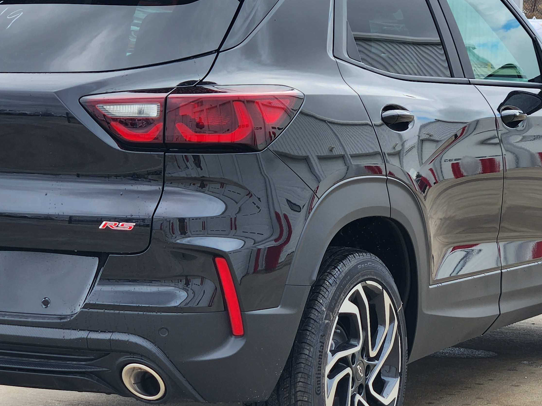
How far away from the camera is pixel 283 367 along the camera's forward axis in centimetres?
341

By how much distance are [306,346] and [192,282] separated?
0.45 m

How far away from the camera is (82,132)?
10.7 ft

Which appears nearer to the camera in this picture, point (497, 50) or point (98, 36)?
point (98, 36)

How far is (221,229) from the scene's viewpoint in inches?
127

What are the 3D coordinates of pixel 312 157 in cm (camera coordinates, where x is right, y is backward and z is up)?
(11, -345, 13)

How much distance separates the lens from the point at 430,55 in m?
4.30

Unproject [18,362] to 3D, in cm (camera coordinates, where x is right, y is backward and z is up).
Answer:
(-68, -331, -43)

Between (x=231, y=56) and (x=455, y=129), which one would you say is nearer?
(x=231, y=56)

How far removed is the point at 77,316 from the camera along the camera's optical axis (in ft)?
10.6

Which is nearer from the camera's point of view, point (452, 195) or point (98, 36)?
point (98, 36)

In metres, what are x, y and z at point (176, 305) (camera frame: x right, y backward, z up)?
(-0.24, -3.21, -0.27)

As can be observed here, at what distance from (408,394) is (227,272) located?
1944mm

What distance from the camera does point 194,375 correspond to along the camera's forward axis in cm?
327

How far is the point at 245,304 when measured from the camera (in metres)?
3.26

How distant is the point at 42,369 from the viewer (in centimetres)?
330

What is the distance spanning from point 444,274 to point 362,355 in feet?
1.82

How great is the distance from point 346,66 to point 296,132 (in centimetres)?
47

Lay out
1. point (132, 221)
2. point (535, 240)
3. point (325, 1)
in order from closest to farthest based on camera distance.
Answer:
point (132, 221), point (325, 1), point (535, 240)

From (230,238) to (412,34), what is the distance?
4.46ft

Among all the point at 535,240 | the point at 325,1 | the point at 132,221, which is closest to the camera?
the point at 132,221

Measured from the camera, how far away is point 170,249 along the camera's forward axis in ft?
10.5

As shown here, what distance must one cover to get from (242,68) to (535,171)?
1716 mm
